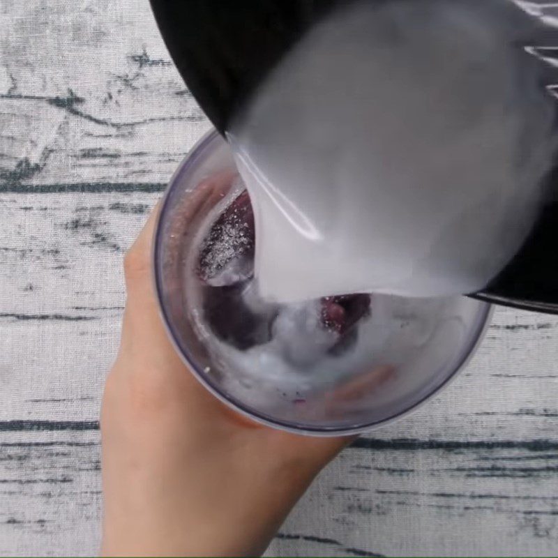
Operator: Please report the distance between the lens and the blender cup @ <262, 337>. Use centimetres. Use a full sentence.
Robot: The distance from the camera to the blender cup @ <262, 337> is 27.7cm.
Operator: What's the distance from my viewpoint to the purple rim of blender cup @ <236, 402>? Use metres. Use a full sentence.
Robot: Looking through the camera, the purple rim of blender cup @ <236, 402> is about 0.257m away.
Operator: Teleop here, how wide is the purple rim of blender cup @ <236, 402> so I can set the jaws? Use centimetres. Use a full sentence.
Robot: The purple rim of blender cup @ <236, 402> is approximately 8.1cm in width.
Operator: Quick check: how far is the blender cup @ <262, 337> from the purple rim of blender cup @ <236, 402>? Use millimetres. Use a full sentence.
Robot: The distance separating the blender cup @ <262, 337> and the purple rim of blender cup @ <236, 402> is roughly 26mm.
